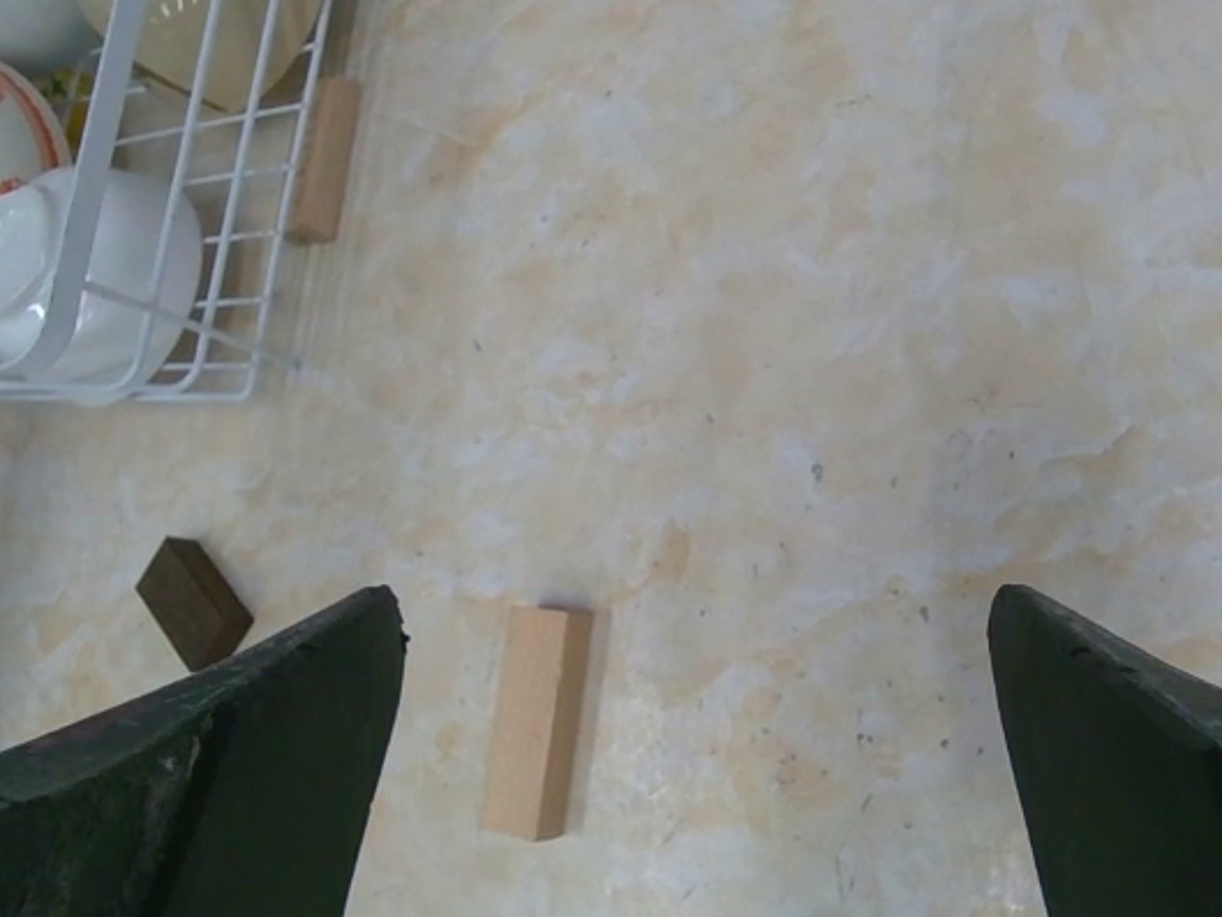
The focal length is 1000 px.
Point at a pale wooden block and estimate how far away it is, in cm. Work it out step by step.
Location: (336, 100)
Opposite edges: (309, 243), (342, 78)
Size in the image = √((342 - 309)² + (243 - 78)²) = 168 px
Physical size ≈ 7.8 cm
Distance = focal length × physical size / size in the image = 1000 × 7.8 / 168 = 46.4 cm
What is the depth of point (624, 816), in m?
0.326
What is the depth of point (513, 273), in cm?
39.5
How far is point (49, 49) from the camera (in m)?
0.503
